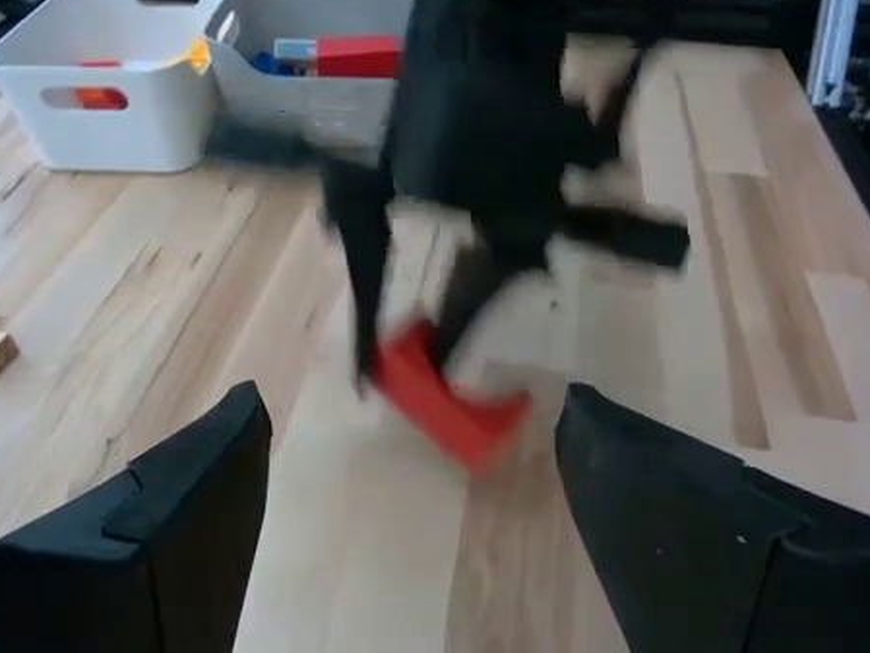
In the wrist view, the vertical jog that puts the tool tip in line with the red block at (469,427) is 7.2cm down.
The fingertips would draw even with the red block at (469,427) after a forward move of 11.9cm.
In this image, the red block at (469,427) sits on the gripper's right.
